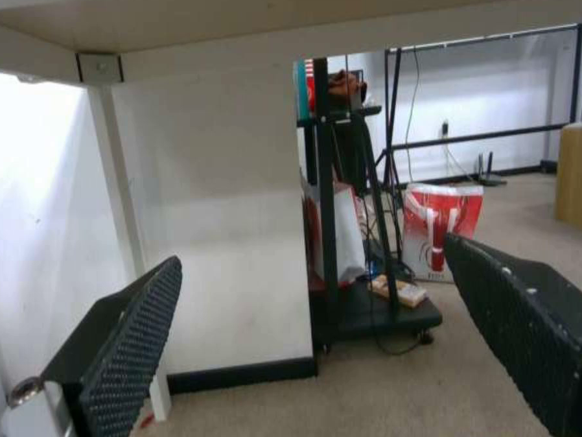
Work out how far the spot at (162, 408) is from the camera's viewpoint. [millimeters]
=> 861
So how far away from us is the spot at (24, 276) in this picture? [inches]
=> 33.9
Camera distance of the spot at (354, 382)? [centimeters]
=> 91.6
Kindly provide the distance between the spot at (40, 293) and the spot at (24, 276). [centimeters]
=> 5.3
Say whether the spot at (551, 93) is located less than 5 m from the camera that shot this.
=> yes
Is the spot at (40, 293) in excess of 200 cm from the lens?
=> no
